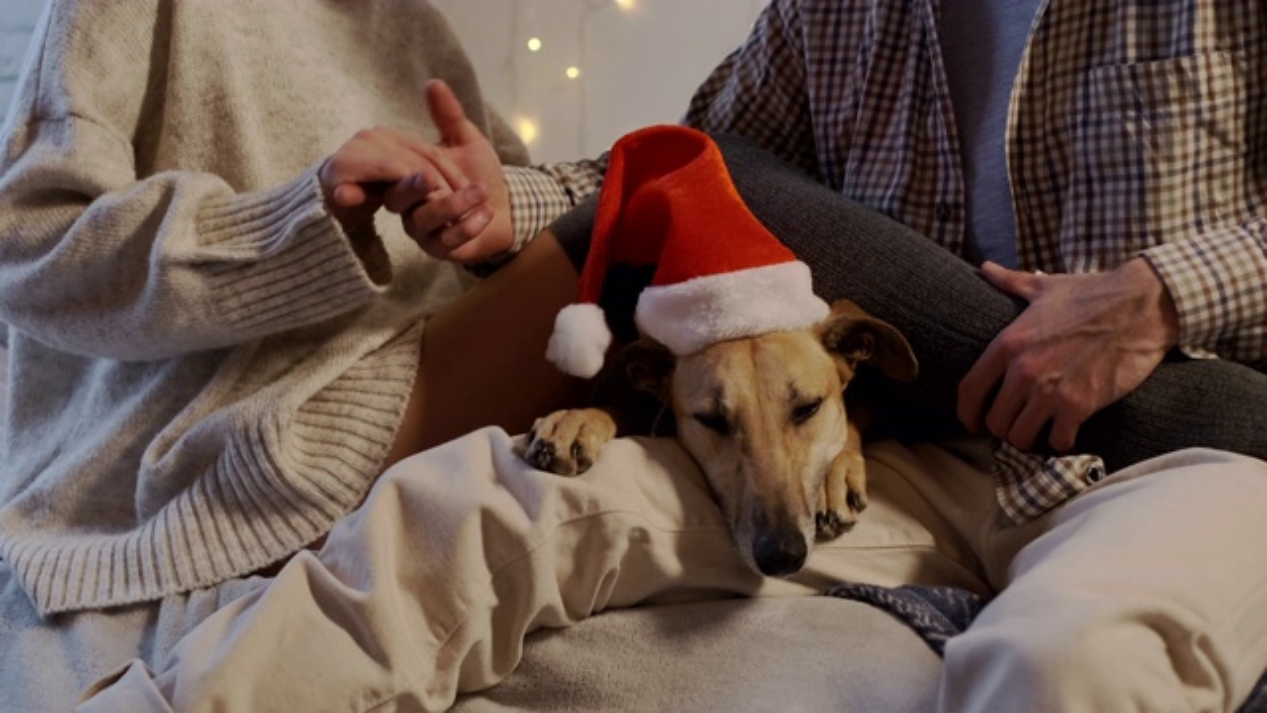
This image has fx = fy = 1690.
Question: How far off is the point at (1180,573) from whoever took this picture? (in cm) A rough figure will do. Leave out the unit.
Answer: 94

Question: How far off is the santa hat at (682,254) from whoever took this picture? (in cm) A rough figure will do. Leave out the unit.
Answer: 112

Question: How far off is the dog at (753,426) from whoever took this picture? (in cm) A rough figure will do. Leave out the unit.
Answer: 112

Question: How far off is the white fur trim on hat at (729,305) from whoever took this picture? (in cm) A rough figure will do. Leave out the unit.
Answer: 112

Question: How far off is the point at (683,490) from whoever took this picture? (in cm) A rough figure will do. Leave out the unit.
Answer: 108

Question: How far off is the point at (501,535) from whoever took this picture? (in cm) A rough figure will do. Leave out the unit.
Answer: 101

